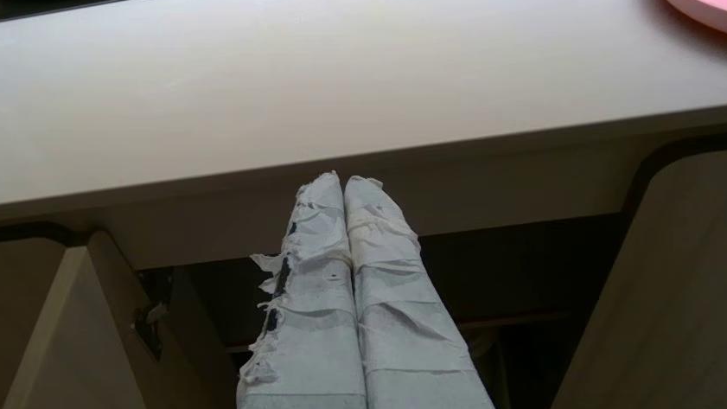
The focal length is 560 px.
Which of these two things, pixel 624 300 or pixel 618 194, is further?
pixel 624 300

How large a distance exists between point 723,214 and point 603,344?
194 millimetres

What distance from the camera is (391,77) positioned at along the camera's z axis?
409mm

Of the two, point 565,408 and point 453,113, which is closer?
point 453,113

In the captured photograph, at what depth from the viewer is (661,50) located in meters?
0.403

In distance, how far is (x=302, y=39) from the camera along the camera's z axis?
0.455 meters

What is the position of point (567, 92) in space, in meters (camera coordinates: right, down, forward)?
(0.130, -0.072, 0.382)

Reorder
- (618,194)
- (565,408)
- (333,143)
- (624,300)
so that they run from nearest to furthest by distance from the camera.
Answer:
1. (333,143)
2. (618,194)
3. (624,300)
4. (565,408)

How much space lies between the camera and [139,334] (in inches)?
17.20

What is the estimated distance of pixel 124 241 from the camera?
407 millimetres

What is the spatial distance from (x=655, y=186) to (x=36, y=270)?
45.5 cm

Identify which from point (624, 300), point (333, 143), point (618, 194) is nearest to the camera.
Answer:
point (333, 143)

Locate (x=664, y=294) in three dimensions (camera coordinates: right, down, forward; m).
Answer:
(0.264, 0.081, 0.524)

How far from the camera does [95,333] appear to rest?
37.4cm

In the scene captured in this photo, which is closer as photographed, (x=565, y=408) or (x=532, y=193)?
(x=532, y=193)

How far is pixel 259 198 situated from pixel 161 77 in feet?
0.480

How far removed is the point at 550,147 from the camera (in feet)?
1.235

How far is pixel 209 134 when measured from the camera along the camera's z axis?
382 millimetres

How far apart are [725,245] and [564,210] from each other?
0.144 meters

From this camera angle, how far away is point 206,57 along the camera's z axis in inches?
17.73

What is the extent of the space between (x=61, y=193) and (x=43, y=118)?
0.099 metres

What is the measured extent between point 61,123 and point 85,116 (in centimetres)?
1.8

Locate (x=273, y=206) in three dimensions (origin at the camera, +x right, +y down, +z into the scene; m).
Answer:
(-0.063, 0.002, 0.385)
